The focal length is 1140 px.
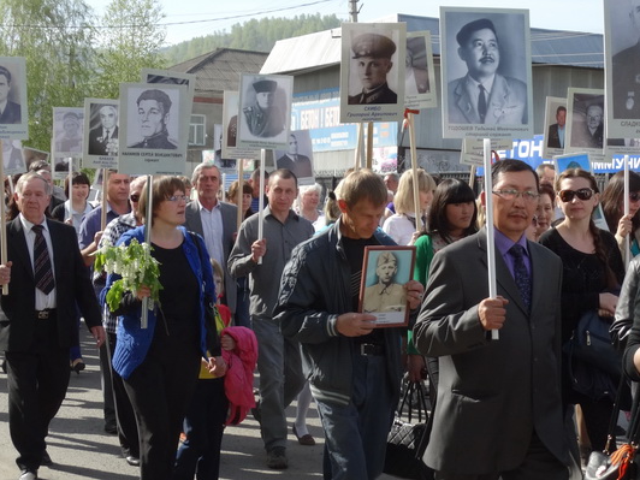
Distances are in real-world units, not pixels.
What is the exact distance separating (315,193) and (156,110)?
367cm

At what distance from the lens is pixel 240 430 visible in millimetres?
9825

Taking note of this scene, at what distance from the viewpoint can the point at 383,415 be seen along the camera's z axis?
567 cm

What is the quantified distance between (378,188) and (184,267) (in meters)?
1.38

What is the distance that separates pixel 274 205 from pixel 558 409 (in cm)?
453

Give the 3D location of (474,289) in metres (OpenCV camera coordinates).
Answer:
(0.63, 0.20, 4.61)

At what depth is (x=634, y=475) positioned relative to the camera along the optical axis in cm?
419

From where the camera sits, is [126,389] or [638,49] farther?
[126,389]

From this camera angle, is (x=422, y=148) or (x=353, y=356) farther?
(x=422, y=148)

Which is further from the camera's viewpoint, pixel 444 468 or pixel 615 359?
pixel 615 359

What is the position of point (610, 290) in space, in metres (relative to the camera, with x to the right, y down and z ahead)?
(1.55, 0.27, 6.02)

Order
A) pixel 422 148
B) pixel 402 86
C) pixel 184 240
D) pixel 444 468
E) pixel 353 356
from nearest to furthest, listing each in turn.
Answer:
1. pixel 444 468
2. pixel 353 356
3. pixel 184 240
4. pixel 402 86
5. pixel 422 148

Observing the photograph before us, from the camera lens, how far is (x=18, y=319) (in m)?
8.06

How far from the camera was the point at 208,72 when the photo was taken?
75089 mm

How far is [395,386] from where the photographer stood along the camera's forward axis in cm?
571

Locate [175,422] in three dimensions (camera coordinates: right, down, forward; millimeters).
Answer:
(-796, 1005, 6310)

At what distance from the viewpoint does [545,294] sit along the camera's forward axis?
4.64 meters

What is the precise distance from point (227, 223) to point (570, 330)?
4.70 metres

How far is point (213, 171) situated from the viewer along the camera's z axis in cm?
976

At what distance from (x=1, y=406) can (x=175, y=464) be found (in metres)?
4.80

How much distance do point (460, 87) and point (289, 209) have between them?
3109mm

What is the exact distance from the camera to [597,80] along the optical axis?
47269mm

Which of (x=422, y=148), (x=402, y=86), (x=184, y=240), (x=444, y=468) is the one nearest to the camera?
(x=444, y=468)
